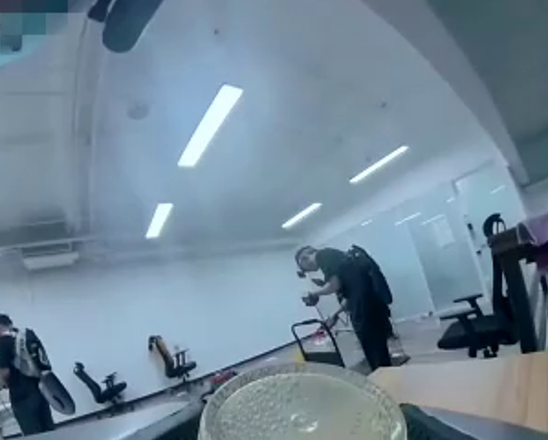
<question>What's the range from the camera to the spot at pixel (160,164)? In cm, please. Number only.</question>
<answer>407.3</answer>
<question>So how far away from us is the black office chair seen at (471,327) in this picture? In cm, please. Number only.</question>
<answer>143.0</answer>
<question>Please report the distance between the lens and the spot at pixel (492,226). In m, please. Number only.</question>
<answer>1.532</answer>
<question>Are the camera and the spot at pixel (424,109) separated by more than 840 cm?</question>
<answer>No</answer>
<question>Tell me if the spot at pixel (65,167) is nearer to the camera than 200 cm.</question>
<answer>No</answer>
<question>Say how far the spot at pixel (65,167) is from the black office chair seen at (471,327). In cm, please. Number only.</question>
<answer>466.9</answer>
